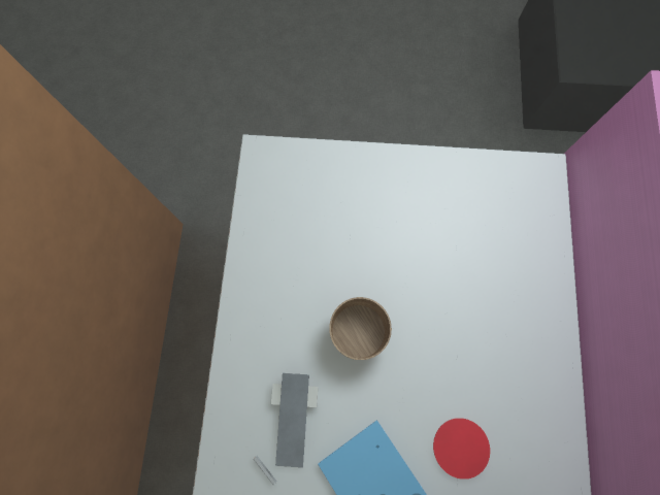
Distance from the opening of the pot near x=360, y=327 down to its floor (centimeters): 6
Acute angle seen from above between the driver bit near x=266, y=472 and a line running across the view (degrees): 48
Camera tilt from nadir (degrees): 16
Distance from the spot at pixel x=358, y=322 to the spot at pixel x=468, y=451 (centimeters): 28
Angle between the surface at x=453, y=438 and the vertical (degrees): 90
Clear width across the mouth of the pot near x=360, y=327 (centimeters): 10
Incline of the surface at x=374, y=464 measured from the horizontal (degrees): 0
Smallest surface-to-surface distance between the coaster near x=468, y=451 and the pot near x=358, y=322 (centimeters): 16
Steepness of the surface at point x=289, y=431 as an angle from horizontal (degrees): 9
